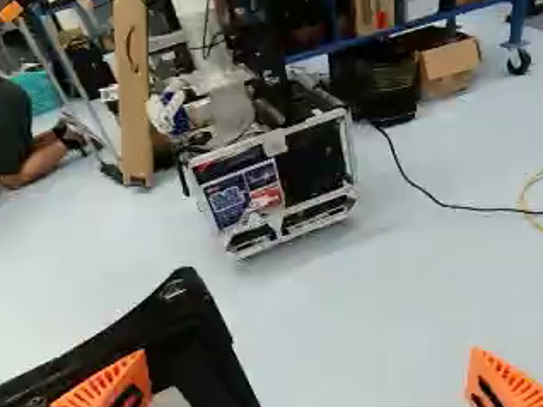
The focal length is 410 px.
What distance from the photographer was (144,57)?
2.008 m

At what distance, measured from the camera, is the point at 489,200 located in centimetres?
150.4

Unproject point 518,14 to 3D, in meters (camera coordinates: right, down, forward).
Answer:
(1.376, -1.039, 2.335)

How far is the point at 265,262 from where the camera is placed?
1.486 metres

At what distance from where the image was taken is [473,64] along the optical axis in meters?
2.310

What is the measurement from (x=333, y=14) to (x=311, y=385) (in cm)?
183.7

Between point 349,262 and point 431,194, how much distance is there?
1.663ft

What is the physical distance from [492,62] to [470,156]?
1178 mm

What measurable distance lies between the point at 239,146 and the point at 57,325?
0.900m

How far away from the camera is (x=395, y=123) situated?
86.79 inches

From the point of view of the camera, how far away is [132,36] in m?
1.967

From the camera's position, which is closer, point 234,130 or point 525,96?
point 234,130

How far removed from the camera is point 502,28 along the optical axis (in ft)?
10.033

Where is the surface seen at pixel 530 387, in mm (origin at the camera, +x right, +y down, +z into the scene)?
(94, 66, 131)

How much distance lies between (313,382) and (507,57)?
255.0 cm

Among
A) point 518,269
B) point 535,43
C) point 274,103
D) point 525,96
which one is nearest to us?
point 518,269

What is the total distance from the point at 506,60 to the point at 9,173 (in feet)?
9.879

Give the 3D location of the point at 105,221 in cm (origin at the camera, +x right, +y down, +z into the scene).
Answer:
(-78.0, 9.9, 201.1)

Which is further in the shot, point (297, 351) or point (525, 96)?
point (525, 96)

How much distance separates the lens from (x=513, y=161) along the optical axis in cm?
168.5

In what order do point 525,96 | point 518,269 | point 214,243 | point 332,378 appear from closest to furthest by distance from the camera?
1. point 332,378
2. point 518,269
3. point 214,243
4. point 525,96

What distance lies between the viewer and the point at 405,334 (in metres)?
1.076

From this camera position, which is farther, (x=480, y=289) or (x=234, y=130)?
(x=234, y=130)
